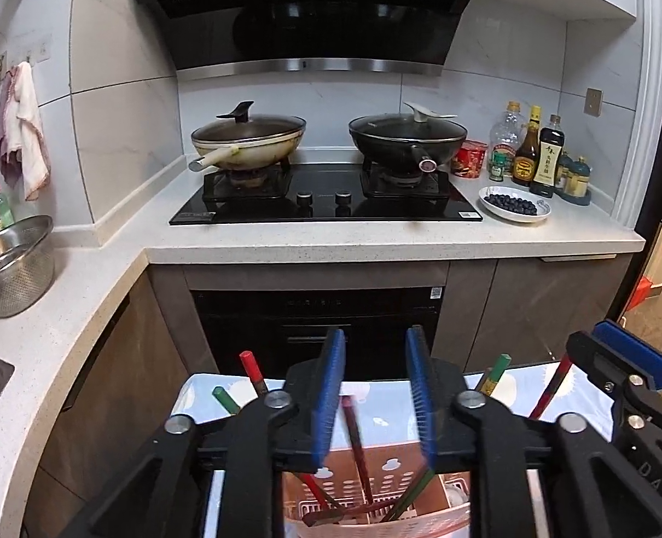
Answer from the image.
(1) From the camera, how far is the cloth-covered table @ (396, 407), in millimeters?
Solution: It's 395 mm away.
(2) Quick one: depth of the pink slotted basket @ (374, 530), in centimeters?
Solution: I'd estimate 19.4 cm.
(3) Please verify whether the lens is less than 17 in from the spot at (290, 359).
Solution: No.
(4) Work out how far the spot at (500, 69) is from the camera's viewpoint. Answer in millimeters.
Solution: 941 mm from the camera.
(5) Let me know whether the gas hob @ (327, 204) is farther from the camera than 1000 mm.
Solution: No.
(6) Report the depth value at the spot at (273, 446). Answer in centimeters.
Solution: 7.3 cm.
